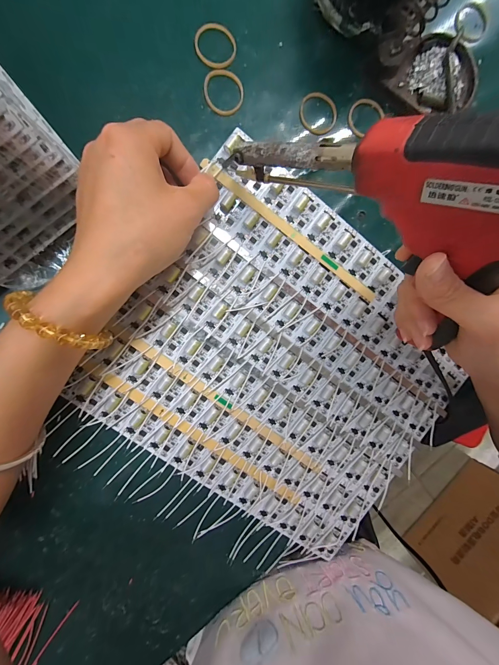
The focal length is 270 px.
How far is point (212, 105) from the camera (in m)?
0.199
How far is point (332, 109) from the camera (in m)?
0.210
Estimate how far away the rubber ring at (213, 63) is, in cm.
19.8
